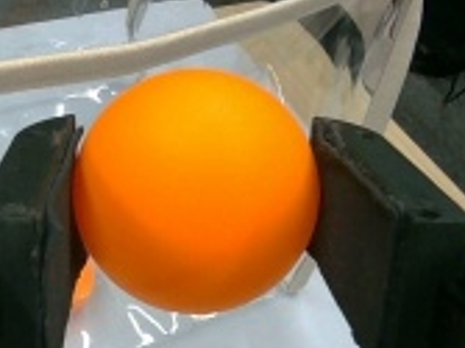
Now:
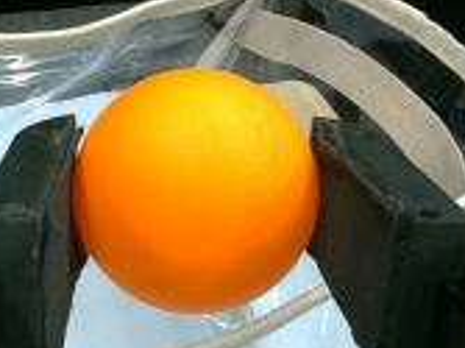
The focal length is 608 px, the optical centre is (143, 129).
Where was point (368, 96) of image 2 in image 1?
out of view
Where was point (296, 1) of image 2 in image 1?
out of view
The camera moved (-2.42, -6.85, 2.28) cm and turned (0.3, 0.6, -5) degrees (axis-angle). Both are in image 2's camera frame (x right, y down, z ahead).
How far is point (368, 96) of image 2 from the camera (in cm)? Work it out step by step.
Match in image 1: out of view, so can't triangulate
Depth by eye ≈ 31.3 cm
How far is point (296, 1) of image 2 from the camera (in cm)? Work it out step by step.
Match in image 1: out of view, so can't triangulate
Depth by eye ≈ 29.8 cm
